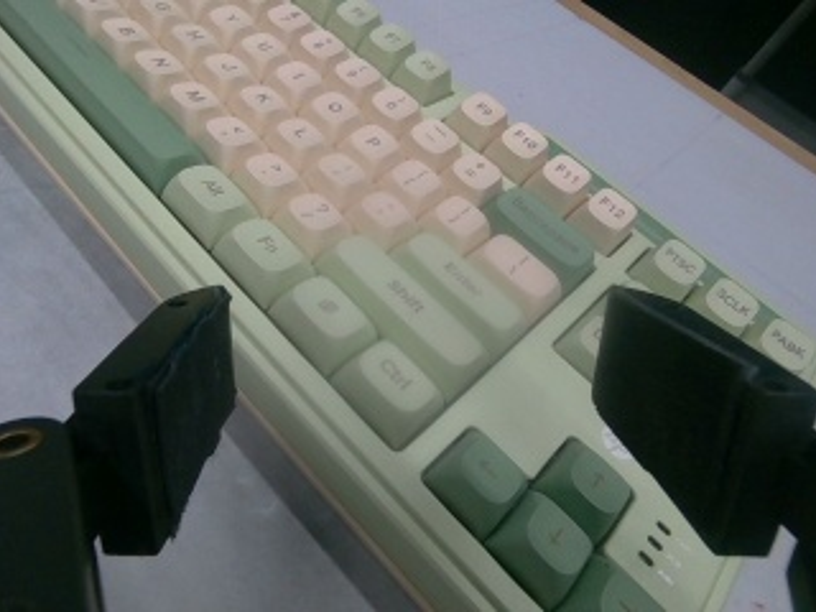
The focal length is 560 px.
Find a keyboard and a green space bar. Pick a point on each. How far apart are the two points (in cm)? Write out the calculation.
Keyboard: pixel (271, 149), depth ≈ 17.0 cm
Green space bar: pixel (141, 133), depth ≈ 15.5 cm
Offset across the image ≈ 3.4 cm
Depth offset = 17.0 − 15.5 = 1.5 cm
Distance = √(offset across the image² + depth offset²) = √(3.4² + 1.5²) = 3.7 cm
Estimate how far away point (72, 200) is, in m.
0.166
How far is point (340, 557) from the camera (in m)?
0.130
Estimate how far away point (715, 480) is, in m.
0.071
